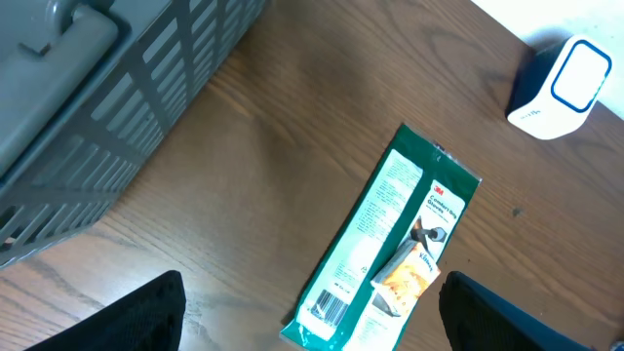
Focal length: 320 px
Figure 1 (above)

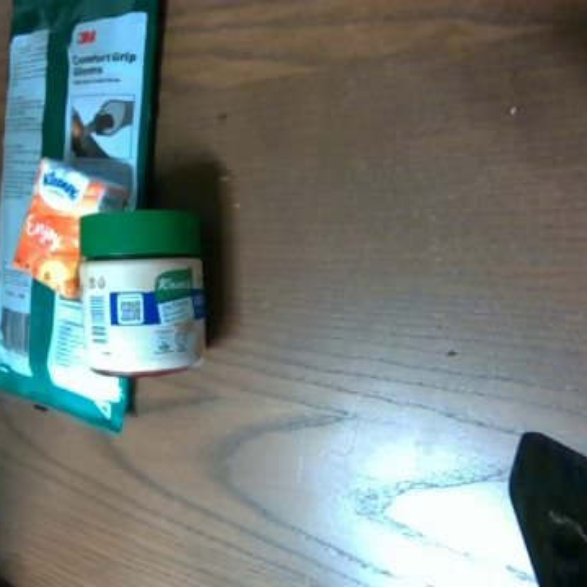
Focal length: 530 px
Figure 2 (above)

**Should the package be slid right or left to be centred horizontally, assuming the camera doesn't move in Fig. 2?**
right

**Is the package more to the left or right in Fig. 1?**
right

